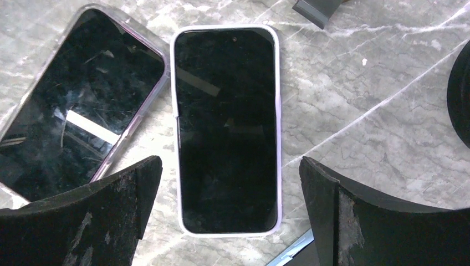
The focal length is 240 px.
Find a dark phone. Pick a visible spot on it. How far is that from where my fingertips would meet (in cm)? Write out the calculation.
Where the fingertips would meet: pixel (230, 162), depth ~ 14.9 cm
Dark phone: pixel (225, 88), depth ~ 16.9 cm
Ahead = object depth - fingertip depth = 16.9 - 14.9 = 2.0 cm
Right of the fingertips ~ -0.4 cm
Down from the fingertips ~ -4.9 cm
Distance = sqrt(ahead**2 + right**2 + down**2) = sqrt(2.0**2 + (-0.4)**2 + (-4.9)**2) = 5.3 cm
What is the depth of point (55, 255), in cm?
6.6
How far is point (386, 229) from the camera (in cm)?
6.1
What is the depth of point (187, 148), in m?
0.17
